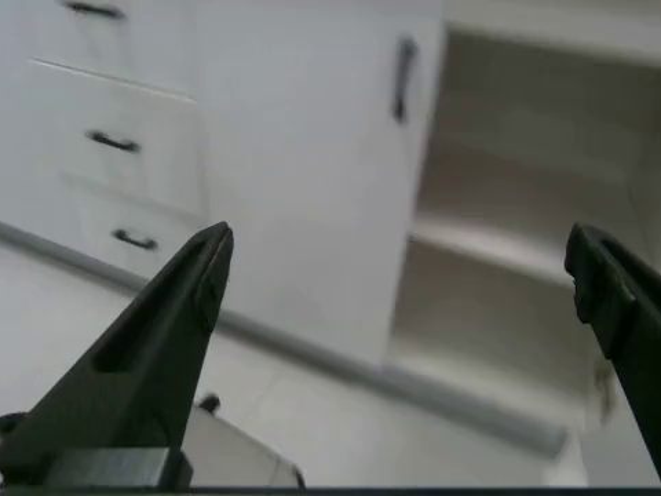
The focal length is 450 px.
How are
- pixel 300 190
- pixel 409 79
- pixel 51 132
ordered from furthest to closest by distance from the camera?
pixel 51 132
pixel 300 190
pixel 409 79

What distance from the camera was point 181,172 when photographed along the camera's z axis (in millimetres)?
844

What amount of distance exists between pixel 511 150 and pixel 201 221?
2.223 ft

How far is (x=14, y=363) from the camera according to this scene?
0.952 metres

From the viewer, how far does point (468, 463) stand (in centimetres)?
79.1

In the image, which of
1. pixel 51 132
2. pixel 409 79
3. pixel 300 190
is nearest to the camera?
pixel 409 79

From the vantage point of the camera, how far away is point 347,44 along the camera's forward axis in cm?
59.8

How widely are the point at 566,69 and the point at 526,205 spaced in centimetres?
31.2

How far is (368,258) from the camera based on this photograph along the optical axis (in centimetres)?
73.8

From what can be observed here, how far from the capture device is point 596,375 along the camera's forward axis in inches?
27.52

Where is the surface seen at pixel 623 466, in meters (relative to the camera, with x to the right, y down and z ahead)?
(0.391, 0.293, 0.565)

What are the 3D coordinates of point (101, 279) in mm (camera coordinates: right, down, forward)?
(-566, 77, 1166)

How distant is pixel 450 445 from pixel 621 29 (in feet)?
2.338

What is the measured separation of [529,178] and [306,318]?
535mm

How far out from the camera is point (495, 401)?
2.461 ft

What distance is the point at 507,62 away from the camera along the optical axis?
89.6cm

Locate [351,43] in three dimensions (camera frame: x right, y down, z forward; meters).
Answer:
(0.029, -0.271, 0.594)

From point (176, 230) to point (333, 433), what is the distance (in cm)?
49.8

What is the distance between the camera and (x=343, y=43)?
600 millimetres

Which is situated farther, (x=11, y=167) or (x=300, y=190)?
(x=11, y=167)

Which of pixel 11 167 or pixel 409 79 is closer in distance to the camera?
pixel 409 79

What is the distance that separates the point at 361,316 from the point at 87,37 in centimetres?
67.8

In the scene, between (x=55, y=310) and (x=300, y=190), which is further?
(x=55, y=310)
